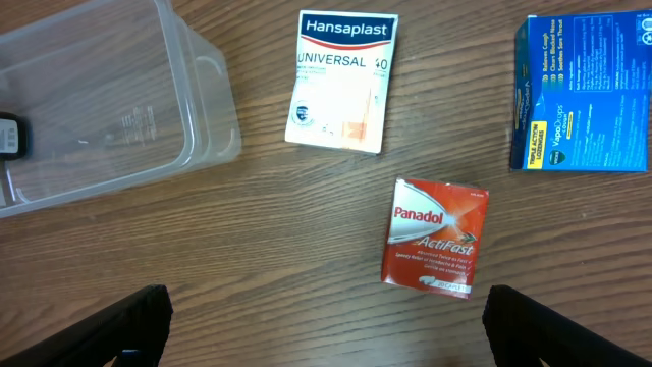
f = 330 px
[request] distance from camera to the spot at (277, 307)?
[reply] The estimated depth of the spot at (277, 307) from the camera is 321mm.
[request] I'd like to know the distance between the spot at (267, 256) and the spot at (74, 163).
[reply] The vector from the spot at (267, 256) to the spot at (74, 163) has a length of 244mm.
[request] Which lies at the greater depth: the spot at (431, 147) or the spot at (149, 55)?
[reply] Given the spot at (431, 147) and the spot at (149, 55), the farther one from the lens is the spot at (149, 55).
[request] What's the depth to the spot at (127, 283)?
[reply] The spot at (127, 283) is at a depth of 356mm.
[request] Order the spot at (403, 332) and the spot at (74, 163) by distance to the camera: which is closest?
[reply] In the comparison between the spot at (403, 332) and the spot at (74, 163), the closer to the camera is the spot at (403, 332).
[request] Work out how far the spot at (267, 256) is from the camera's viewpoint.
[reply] In camera coordinates, the spot at (267, 256) has a depth of 320mm.
